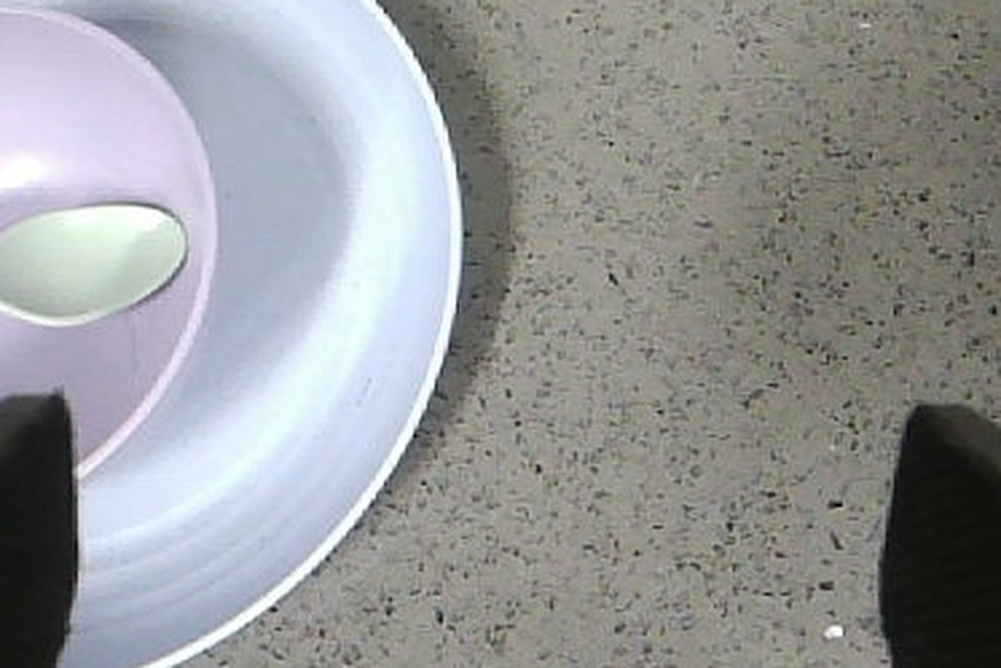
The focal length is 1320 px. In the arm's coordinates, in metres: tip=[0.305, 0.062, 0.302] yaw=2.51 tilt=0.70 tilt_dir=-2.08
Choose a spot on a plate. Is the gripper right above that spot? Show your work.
Plate: at (288, 414)
Where the gripper would land: (562, 568)
Offset right in the picture ≈ -0.073 m
Offset up in the picture ≈ 0.037 m
Picture right, in the arm's axes = (cos(yaw), sin(yaw)) = (cos(2.51), sin(2.51)) = (-0.807, 0.590)
Picture up, in the arm's axes = (-sin(yaw), cos(yaw)) = (-0.590, -0.807)
Move = offset right × picture right + offset up × picture up = -0.073 × (-0.807, 0.590) + 0.037 × (-0.590, -0.807) = (0.037, -0.073) m
Goal = tip + move = (0.305, 0.062) + (0.037, -0.073) = (0.342, -0.011) m
Length of the move = √(0.037² + (-0.073)²) = 0.082 m
Lined up (within 0.02 m)? 0.082 ≥ 0.02, so no
